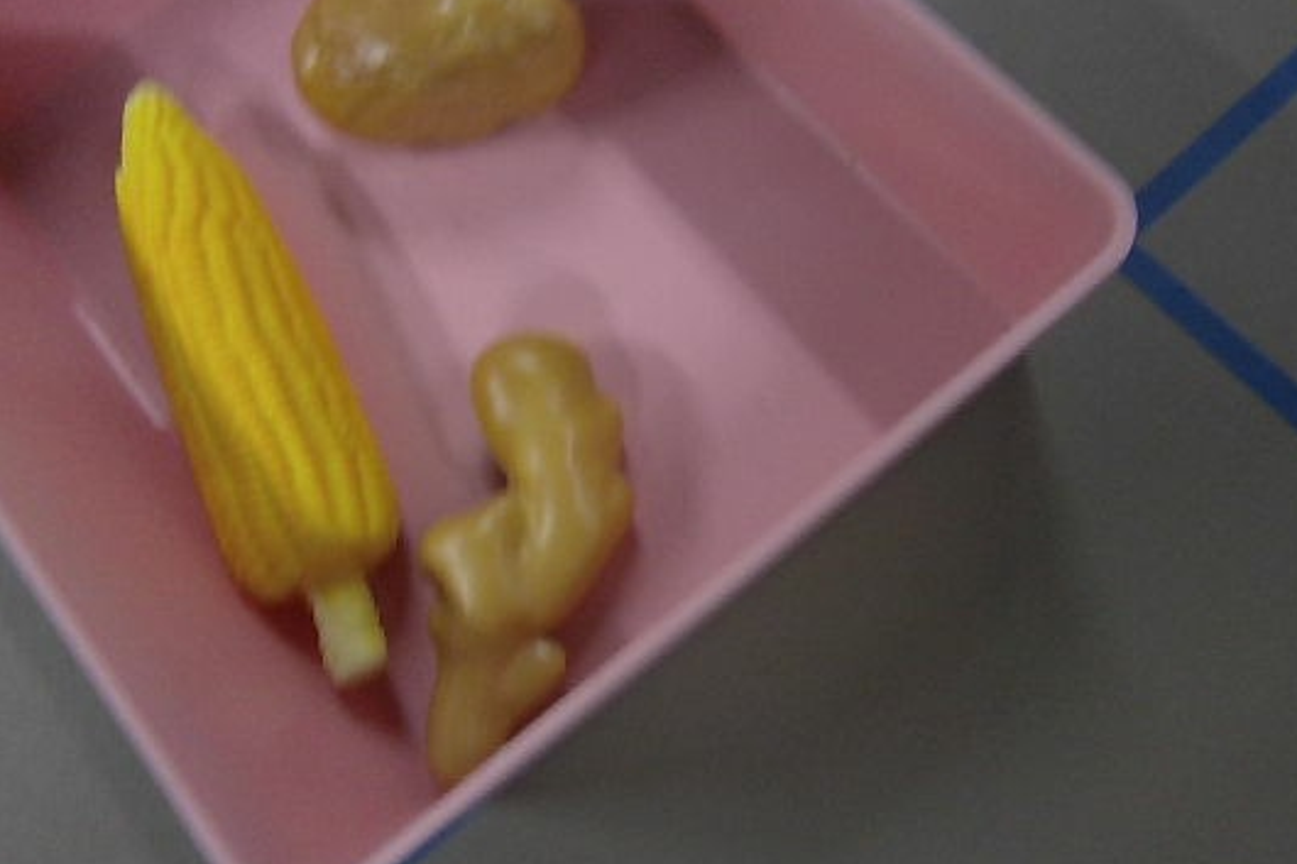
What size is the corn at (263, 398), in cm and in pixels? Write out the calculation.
True size ≈ 19.1 cm
Edge pixels: (147, 84), (365, 674)
Apparent size = √((365 − 147)² + (674 − 84)²) = 629 px
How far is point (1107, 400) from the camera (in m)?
0.326
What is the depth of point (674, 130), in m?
0.362
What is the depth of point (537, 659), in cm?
31.2
